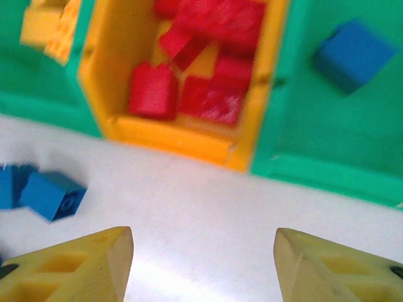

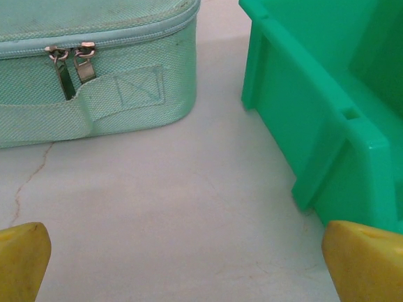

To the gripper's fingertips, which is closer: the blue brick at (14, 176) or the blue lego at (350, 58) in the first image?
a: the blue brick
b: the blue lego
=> b: the blue lego
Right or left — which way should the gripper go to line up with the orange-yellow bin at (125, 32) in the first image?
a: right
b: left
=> b: left
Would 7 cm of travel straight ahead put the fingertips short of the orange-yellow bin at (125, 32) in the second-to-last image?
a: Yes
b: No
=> a: Yes
